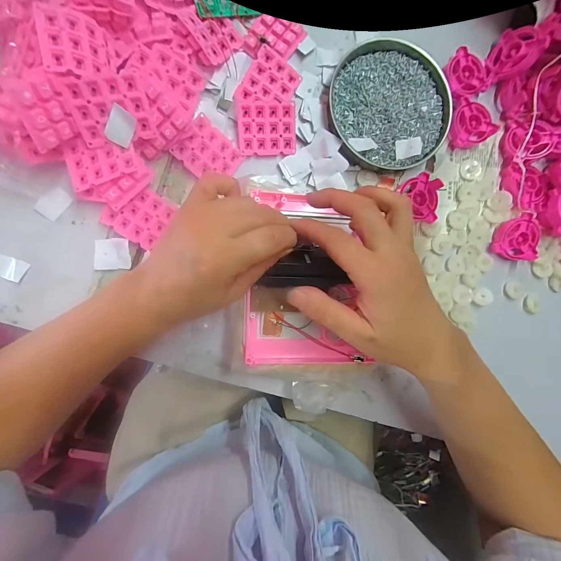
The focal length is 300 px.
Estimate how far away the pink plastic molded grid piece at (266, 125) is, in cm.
31.6
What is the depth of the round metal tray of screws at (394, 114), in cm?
33.1
